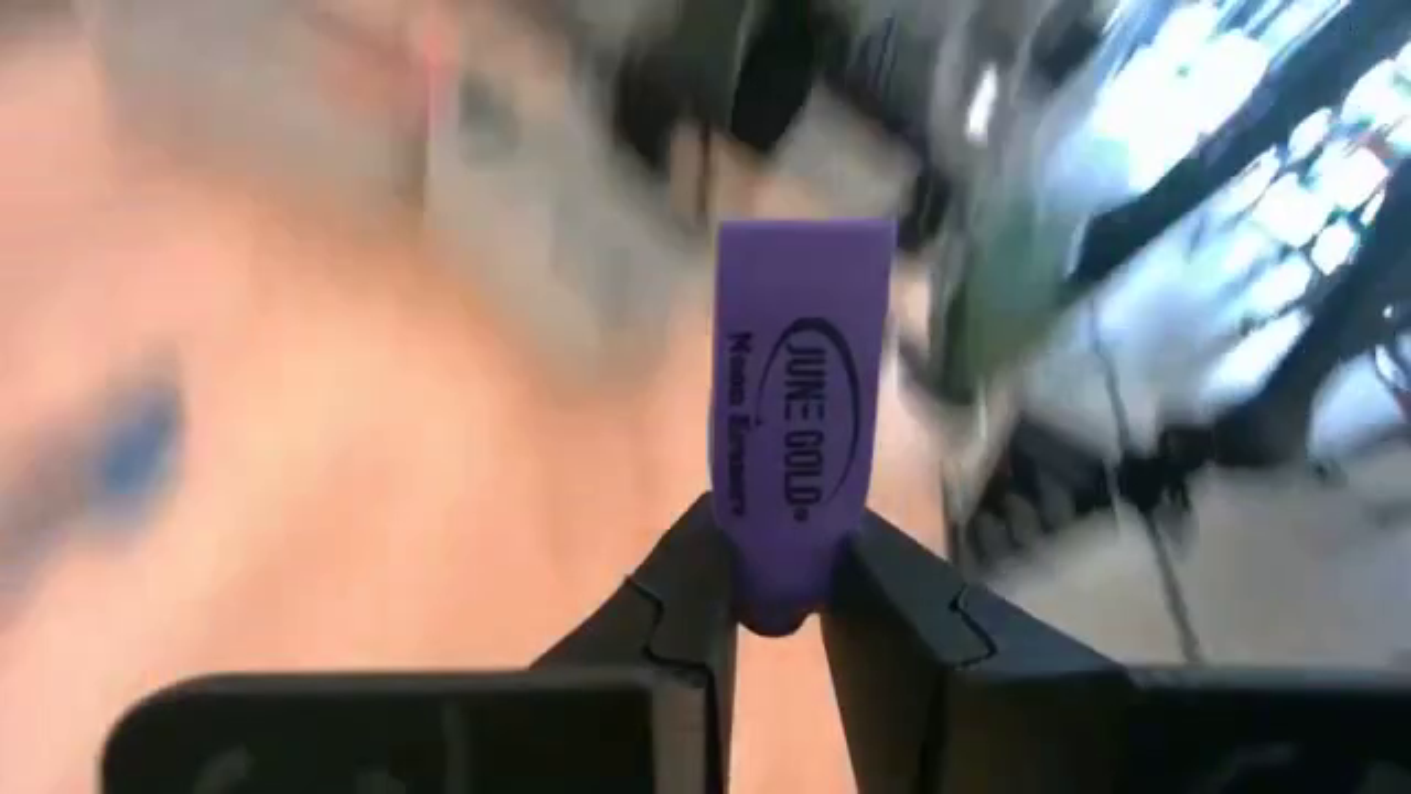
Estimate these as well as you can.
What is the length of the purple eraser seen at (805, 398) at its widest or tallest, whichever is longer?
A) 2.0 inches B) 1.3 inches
A) 2.0 inches
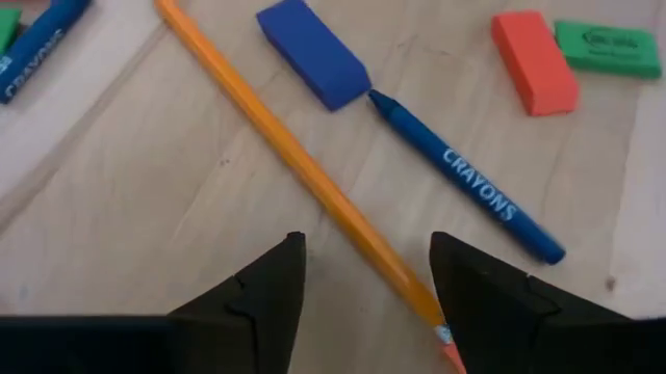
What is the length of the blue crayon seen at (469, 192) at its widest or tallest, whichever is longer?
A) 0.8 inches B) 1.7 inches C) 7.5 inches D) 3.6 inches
D) 3.6 inches
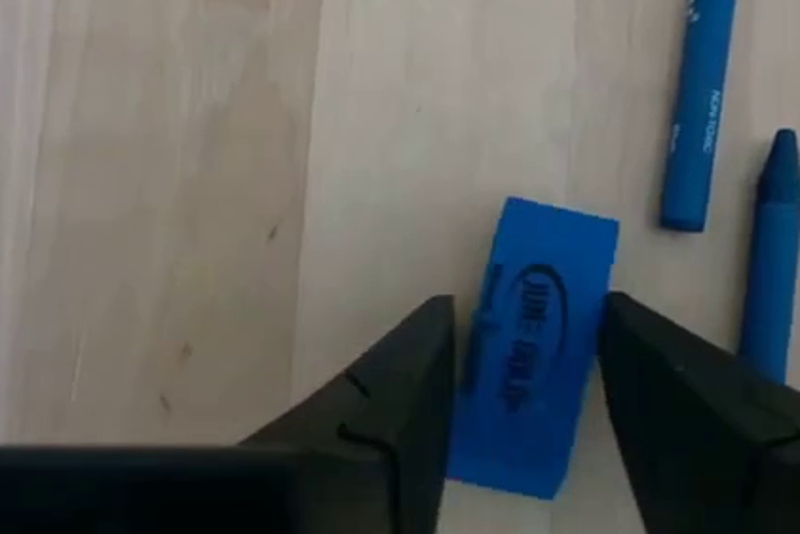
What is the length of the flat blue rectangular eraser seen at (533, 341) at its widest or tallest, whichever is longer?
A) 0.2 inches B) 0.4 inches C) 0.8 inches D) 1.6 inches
D) 1.6 inches
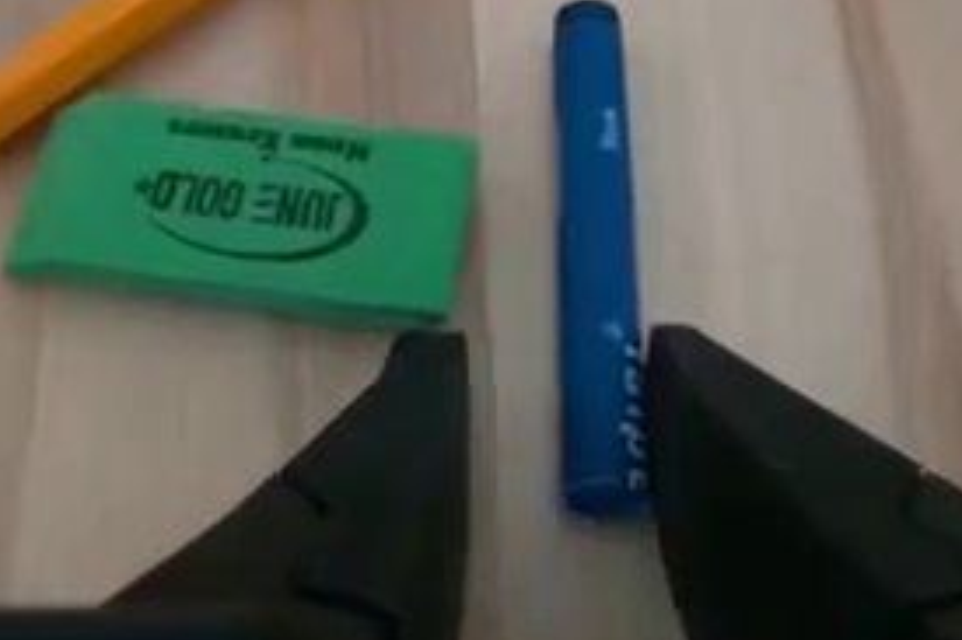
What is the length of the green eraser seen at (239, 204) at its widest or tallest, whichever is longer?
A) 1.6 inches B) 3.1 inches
A) 1.6 inches
